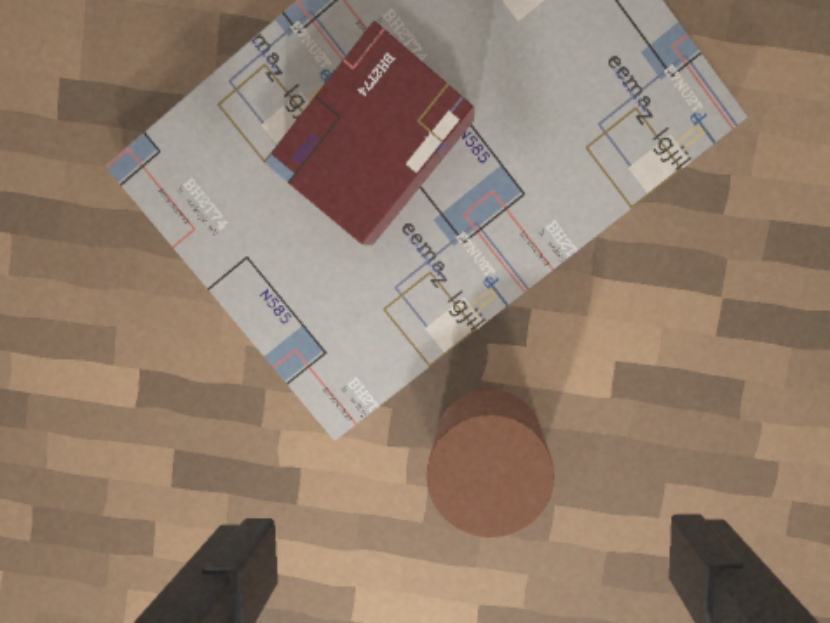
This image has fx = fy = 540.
alignment move for the book at pixel (475, 220)? 0.1 cm to the right, 9.3 cm up.
Determine whether the box at pixel (372, 135) is positioned to the right of the gripper in the frame. Write 1 for yes and 0 for no. 0
To aim at the spot at (818, 6), where should the TCP go, across and up or down? 16.0 cm to the right, 19.1 cm up.
Which way to the spot at (515, 513) from the tool tip, left or right? Right.
How far across, left or right, is the cylinder at pixel (490, 465) from the jaws? 0.8 cm to the right.
In the approach direction, what's the distance between the fingertips and the box at pixel (372, 135)? Roughly 8.7 cm.
How far does the cylinder at pixel (490, 465) lie from the point of view of this shot? Roughly 22.8 cm.
